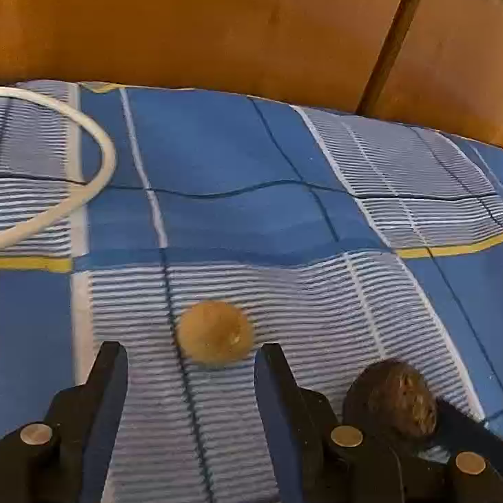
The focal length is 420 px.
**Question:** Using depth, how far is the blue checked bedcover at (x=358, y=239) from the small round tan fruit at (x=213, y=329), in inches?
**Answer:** 4.2 in.

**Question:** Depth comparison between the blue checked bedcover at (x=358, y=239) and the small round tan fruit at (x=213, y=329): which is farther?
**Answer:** The blue checked bedcover.

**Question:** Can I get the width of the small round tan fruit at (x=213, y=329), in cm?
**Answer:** 2.8 cm.

